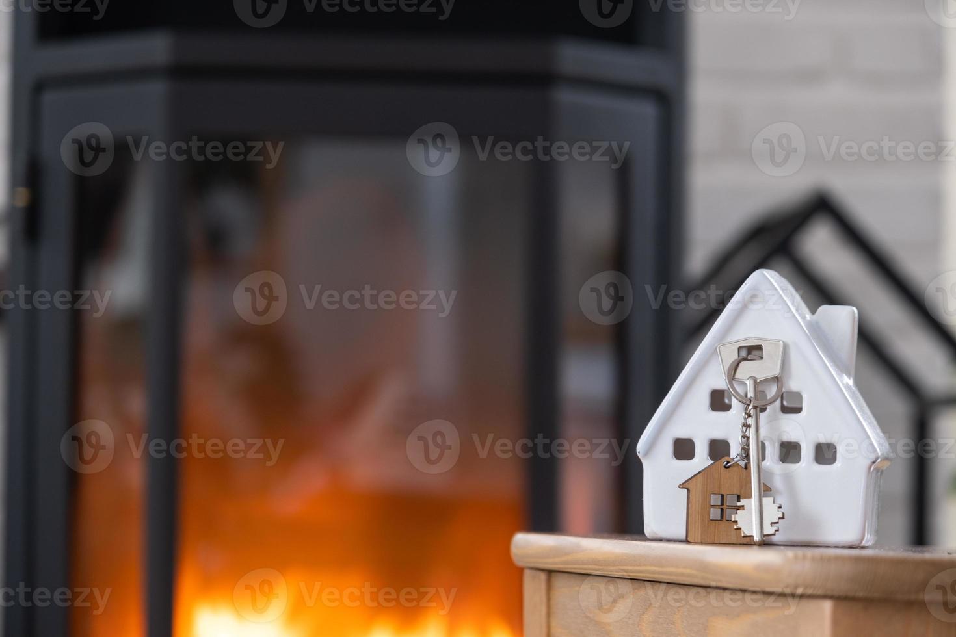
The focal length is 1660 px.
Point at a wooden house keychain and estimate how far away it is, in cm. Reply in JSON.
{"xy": [741, 470], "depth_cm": 63.9}
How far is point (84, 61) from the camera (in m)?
0.963
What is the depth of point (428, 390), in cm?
96.3
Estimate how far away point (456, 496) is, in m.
0.959
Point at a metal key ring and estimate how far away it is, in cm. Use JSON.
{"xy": [741, 396], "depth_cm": 64.1}
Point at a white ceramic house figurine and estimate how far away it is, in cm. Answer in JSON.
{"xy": [791, 429], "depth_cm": 64.3}
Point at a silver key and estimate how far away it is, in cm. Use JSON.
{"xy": [752, 372], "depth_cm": 64.4}
